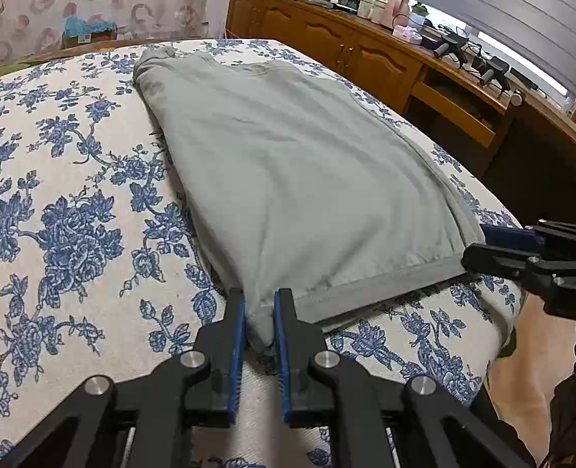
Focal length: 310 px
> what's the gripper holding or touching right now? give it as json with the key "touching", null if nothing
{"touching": "grey-green fabric"}
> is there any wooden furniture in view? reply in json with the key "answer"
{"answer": "yes"}
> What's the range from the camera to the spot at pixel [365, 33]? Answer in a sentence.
I'd estimate 1153 millimetres.
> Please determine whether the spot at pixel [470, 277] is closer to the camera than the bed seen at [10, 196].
no
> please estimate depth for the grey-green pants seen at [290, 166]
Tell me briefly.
Estimated at 192 millimetres.
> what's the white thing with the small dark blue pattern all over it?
a patterned cloth cover
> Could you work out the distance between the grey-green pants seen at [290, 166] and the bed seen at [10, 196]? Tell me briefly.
Roughly 178 millimetres.
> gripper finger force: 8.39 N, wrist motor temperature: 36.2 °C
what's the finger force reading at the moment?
the gripper finger force is 8.39 N.
